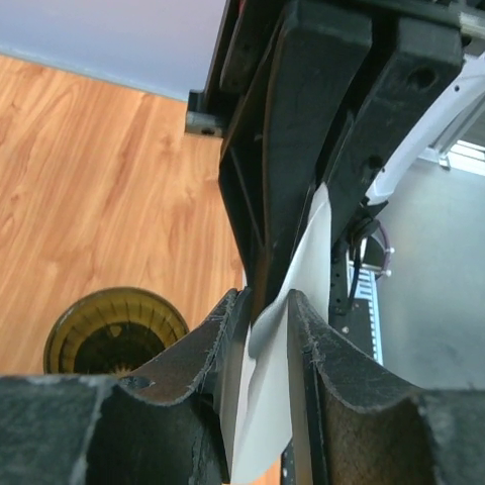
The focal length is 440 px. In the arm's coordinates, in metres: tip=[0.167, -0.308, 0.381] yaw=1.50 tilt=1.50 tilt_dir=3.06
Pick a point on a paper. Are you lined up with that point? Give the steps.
Paper: pixel (262, 429)
Going straight down, the gripper lands at: (181, 466)
Error right in the image ≈ 0.010 m
Error up in the image ≈ -0.032 m, after correcting for the viewing angle (in raw pixels, the point is above the landing spot)
Image right, in the arm's axes = (cos(yaw), sin(yaw)) = (cos(1.50), sin(1.50)) = (0.071, 0.997)
Image up, in the arm's axes = (-sin(yaw), cos(yaw)) = (-0.997, 0.071)
Move = error right · image right + error up · image up = 0.010 · (0.071, 0.997) + (-0.032) · (-0.997, 0.071) = (0.033, 0.008) m
Target = tip + move = (0.167, -0.308) + (0.033, 0.008) = (0.200, -0.300) m
Length of the move = √(0.033² + 0.008²) = 0.034 m
Lined up (within 0.02 m)? 0.034 ≥ 0.02, so no
